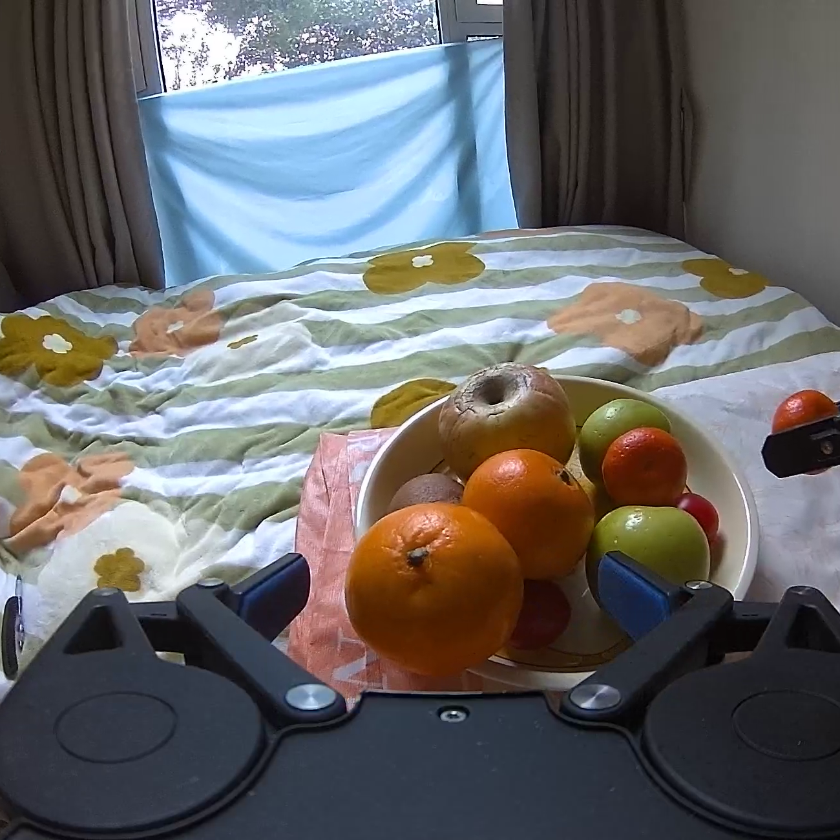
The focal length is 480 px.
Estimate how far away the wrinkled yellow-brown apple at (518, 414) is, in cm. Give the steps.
Physical size ≈ 6.7 cm
Endpoints: (438, 429), (570, 406)
Size in the image = sqrt((570 - 438)^2 + (429 - 406)^2) = 134 px
Distance from the camera = focal length * physical size / size in the image = 480 * 6.7 / 134 = 24.0 cm
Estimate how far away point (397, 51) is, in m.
1.043
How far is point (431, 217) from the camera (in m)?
1.395
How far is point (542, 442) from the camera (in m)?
0.224
